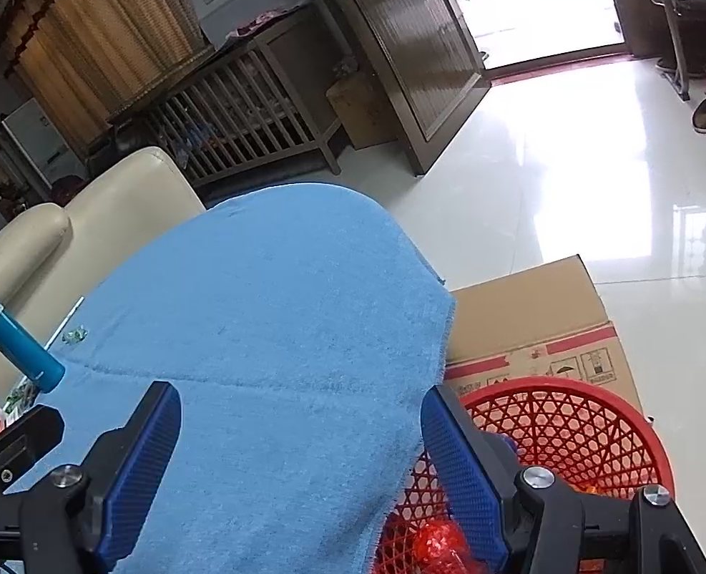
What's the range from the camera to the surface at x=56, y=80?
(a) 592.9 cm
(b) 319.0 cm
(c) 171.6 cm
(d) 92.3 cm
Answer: b
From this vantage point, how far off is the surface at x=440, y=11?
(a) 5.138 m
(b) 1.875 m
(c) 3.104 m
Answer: b
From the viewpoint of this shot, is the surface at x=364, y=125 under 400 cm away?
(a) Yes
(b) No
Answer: a
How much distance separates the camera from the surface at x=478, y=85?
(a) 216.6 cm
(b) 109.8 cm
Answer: a
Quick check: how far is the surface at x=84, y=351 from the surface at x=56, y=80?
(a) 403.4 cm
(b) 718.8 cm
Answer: a
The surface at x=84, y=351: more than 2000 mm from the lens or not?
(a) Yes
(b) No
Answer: b
